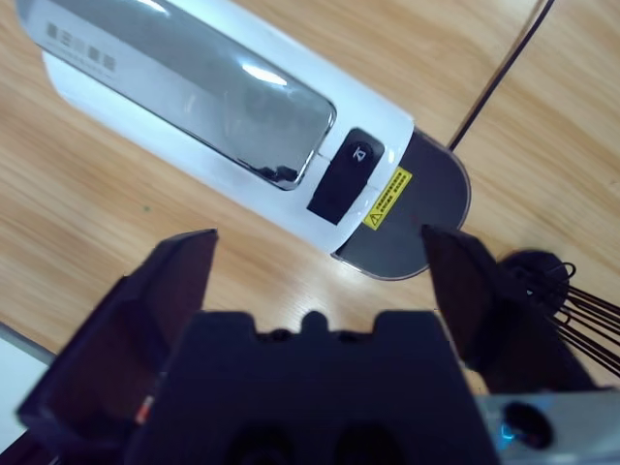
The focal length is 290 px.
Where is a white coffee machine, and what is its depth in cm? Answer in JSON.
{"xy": [195, 136], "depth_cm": 14.8}
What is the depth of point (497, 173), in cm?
35.7
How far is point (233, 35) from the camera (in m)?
0.14
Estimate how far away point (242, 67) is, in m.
0.14
